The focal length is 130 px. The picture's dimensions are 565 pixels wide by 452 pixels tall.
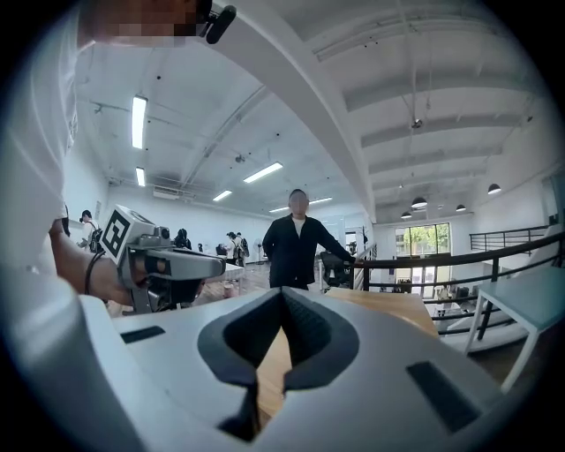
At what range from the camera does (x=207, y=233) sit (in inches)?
205.44

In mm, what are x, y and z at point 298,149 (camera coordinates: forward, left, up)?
(3373, -457, 2026)

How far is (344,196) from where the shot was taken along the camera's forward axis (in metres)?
5.690

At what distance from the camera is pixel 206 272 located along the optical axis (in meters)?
0.156

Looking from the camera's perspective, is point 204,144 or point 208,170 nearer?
point 204,144

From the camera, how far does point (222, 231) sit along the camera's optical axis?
5.723 m

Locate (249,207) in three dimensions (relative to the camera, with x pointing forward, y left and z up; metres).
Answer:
(6.576, 1.653, 0.822)

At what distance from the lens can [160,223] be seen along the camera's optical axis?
3871mm

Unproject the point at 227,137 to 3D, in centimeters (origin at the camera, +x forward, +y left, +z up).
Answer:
(269.6, 129.4, 203.2)

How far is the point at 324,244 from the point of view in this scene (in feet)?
4.143

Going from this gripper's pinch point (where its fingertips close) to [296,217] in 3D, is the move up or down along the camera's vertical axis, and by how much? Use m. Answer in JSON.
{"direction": "up", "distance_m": 0.107}

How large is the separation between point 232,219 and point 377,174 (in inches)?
251.63

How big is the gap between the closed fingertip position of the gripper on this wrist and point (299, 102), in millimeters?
1082

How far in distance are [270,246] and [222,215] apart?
5.282 m

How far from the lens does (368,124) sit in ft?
7.601

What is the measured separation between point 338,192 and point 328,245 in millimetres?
5302

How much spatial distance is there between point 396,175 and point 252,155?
5155mm

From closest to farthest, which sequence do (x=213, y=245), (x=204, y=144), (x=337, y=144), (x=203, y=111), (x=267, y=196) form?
(x=337, y=144)
(x=203, y=111)
(x=204, y=144)
(x=213, y=245)
(x=267, y=196)

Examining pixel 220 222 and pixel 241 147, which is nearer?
pixel 241 147

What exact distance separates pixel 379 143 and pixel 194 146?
4628 mm

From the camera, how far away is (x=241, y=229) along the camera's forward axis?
21.106ft

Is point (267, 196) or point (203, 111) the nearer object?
point (203, 111)

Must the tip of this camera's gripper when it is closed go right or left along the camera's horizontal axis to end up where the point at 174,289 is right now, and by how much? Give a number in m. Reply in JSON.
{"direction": "left", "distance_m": 0.164}

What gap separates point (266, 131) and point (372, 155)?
3.203 meters

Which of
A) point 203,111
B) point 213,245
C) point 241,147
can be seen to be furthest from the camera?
point 213,245

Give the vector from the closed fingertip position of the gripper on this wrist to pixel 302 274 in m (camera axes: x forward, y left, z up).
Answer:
(1.016, -0.185, -0.403)

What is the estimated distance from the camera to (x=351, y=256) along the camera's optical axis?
4.068 ft
